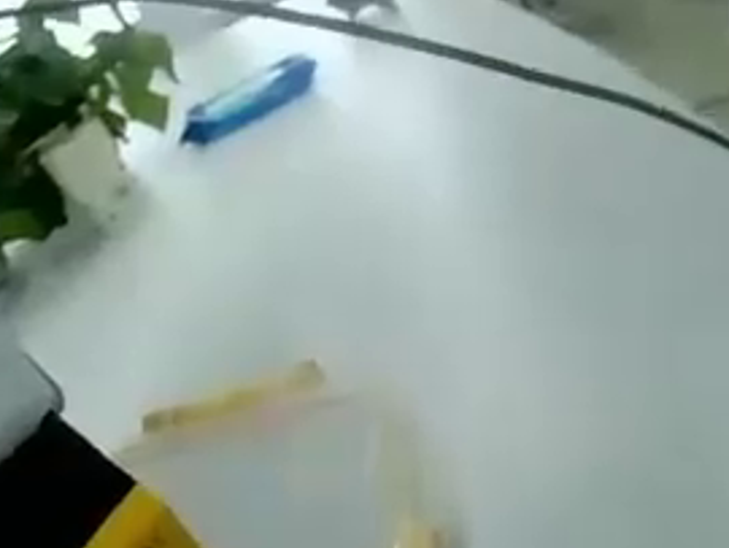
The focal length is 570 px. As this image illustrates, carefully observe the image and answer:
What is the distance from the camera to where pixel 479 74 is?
1.642 feet

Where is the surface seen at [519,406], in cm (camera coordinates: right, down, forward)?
(6.1, 4.9, 21.3)

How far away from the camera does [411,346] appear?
0.852 feet

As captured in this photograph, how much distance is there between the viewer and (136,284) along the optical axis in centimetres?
43.7

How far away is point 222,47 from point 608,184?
1.202 metres

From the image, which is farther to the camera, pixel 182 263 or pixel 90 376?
pixel 182 263

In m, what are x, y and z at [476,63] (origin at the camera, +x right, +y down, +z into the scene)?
(0.102, -0.191, 0.483)

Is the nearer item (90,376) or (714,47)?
(90,376)

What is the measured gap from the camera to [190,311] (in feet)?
1.196

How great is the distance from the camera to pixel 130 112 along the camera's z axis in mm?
633

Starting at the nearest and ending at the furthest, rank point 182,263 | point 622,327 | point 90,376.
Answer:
point 622,327, point 90,376, point 182,263

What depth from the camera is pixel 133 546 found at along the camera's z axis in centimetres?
7.3

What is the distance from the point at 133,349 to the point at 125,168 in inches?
10.65

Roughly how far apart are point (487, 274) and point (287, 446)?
0.128m

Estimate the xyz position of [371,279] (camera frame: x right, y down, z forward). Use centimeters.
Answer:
(0.4, 0.3, 31.3)

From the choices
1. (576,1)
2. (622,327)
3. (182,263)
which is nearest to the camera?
(622,327)

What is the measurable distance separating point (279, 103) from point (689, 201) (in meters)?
0.493

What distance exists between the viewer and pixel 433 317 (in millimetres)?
271

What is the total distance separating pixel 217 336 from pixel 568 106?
29.5 centimetres

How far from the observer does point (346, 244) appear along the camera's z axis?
35.0 cm

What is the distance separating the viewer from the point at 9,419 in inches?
2.80

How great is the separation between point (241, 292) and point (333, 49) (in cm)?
55.0

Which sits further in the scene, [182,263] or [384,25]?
[384,25]
